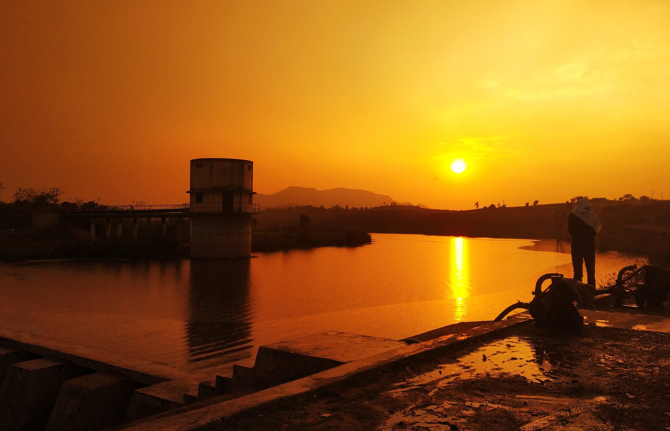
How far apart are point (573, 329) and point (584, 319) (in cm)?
103

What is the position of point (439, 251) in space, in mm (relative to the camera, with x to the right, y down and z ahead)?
(13350, 4548, 62181)

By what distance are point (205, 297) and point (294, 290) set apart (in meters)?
5.41

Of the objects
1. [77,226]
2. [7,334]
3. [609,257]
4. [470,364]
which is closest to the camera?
[470,364]

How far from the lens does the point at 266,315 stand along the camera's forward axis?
20.9 m

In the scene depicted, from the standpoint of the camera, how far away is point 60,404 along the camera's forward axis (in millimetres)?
8277

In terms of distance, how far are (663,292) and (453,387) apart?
6.78 m

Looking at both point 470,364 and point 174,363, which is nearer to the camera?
point 470,364

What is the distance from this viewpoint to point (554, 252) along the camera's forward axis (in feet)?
185

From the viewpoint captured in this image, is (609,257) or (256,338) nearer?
(256,338)

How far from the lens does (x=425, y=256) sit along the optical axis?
54.6 m

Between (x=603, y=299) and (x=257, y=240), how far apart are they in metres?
53.0

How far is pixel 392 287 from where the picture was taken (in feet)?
99.4

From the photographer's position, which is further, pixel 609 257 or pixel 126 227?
pixel 126 227

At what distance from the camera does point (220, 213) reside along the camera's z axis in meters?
42.6

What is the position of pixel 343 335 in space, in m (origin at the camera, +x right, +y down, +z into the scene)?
(0.12, 1.74, 7.07)

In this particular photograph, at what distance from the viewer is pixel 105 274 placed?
36302 mm

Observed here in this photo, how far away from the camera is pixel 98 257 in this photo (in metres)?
48.1

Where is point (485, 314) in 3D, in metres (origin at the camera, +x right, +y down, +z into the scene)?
(6.26, 4.12, 20.29)

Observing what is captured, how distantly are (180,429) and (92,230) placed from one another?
191 ft

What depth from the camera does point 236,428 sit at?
332 centimetres

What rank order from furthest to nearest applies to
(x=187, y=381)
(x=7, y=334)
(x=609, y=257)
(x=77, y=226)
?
(x=77, y=226) → (x=609, y=257) → (x=7, y=334) → (x=187, y=381)

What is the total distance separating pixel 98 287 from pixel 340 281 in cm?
1526
